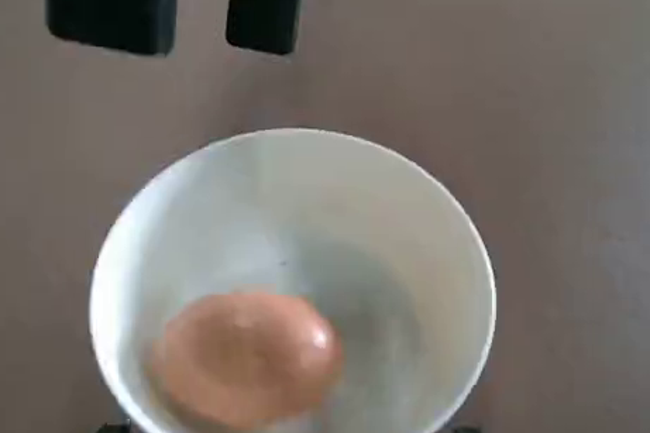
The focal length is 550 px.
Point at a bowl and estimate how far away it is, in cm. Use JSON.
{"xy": [293, 192], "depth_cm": 18.7}
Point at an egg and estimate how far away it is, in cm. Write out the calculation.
Position in the image: (246, 354)
Endpoints: (148, 361), (343, 361)
Size in pixels = 343 - 148 = 195 px
Real size ~ 6.0 cm
Distance = focal length * real size / size in pixels = 550 * 6.0 / 195 = 16.9 cm
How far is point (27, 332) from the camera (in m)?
0.195
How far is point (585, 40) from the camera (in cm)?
29.1
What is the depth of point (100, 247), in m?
0.215
